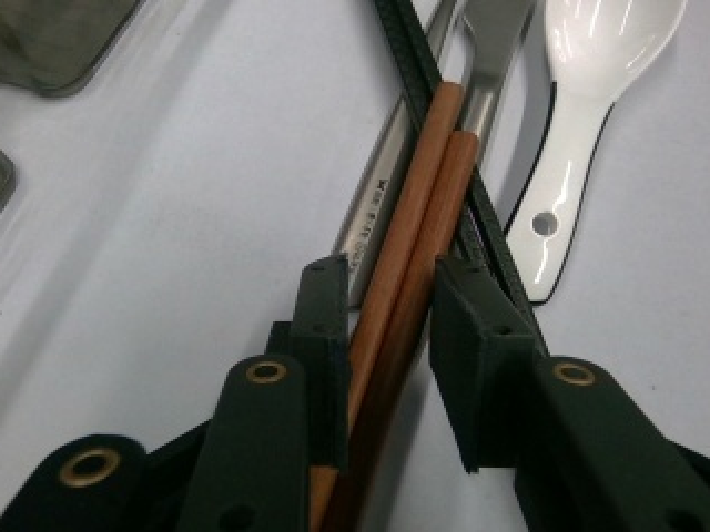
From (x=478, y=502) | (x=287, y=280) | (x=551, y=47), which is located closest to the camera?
(x=478, y=502)

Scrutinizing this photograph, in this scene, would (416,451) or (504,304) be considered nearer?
(504,304)

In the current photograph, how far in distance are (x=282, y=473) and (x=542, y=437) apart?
3.5 cm

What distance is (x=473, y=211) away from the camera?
0.119 metres

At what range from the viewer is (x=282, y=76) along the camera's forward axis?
0.158 m

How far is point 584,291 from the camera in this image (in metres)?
0.130

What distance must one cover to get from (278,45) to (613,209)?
12.0cm

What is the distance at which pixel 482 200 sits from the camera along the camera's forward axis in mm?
122

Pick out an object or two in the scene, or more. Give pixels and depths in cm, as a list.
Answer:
- metal knife (498, 43): 16.1 cm

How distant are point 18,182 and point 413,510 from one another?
139mm

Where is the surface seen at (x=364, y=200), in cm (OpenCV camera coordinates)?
(0.3, -1.8, 13.6)

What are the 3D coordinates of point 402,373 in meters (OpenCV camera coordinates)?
(0.009, 0.021, 0.093)

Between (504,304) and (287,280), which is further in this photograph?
(287,280)

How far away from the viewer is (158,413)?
11.3 cm

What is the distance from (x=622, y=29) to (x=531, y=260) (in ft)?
0.295

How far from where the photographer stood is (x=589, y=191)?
0.472 feet

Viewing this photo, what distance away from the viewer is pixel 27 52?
134 mm

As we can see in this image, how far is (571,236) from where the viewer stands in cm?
12.6
